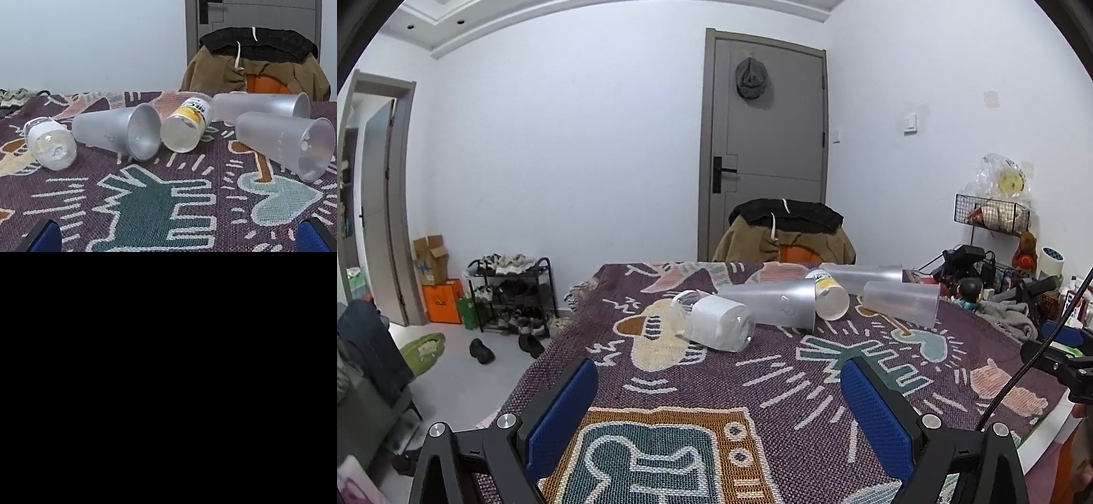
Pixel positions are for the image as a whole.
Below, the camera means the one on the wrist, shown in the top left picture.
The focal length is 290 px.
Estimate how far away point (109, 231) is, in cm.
29.6
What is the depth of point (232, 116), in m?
0.553
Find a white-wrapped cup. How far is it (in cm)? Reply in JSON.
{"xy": [49, 143], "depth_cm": 39.8}
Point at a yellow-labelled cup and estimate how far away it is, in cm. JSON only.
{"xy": [187, 126], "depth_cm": 44.3}
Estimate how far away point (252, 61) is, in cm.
113.9
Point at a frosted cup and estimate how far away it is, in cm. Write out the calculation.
Position in the image: (119, 133)
Edges: (113, 109), (121, 155)
Size in pixels = sqrt((121 - 113)^2 + (155 - 109)^2) = 47 px
Actual size ≈ 7.2 cm
Distance = focal length * actual size / size in pixels = 290 * 7.2 / 47 = 44.4 cm
